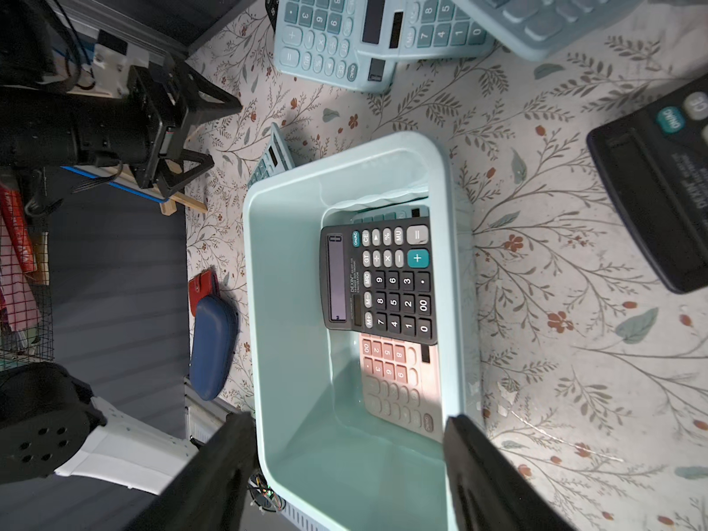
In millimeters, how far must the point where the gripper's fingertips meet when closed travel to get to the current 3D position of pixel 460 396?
116

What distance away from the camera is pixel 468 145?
31.1 cm

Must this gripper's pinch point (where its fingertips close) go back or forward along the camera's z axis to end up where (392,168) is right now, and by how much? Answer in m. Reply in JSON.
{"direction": "forward", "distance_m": 0.138}

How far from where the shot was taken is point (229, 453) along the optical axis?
8.4 cm

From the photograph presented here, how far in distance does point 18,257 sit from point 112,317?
232 millimetres

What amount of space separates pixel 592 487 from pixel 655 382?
0.341 ft

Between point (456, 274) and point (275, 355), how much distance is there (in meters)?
0.221

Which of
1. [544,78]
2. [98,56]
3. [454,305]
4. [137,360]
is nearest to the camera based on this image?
[454,305]

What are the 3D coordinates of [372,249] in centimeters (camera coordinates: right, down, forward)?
(2.0, -1.7, 33.2)

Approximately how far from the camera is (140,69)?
11.39 inches

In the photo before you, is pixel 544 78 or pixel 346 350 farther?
pixel 346 350

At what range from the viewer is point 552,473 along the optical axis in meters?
0.285

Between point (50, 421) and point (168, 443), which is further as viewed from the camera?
point (168, 443)

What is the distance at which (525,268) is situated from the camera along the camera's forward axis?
0.941 ft

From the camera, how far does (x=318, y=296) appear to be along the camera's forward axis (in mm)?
369

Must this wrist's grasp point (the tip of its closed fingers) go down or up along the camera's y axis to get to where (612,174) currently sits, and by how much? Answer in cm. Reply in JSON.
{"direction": "up", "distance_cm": 11.0}

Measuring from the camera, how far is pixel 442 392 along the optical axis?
0.191m

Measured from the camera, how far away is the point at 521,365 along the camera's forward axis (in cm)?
29.4

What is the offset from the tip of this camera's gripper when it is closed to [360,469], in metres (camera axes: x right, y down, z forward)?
(0.007, 0.146, 0.214)

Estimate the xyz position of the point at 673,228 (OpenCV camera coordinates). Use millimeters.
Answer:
(214, -23, 202)

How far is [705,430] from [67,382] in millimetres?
562

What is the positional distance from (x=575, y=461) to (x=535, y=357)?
0.088 m

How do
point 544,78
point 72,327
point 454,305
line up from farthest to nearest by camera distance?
point 72,327 > point 544,78 > point 454,305

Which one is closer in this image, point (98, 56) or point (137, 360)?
point (98, 56)

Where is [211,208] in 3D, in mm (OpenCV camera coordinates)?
(-307, -114, 635)

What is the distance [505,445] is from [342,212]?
29.1 centimetres

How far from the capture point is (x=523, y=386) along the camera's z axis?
0.294 metres
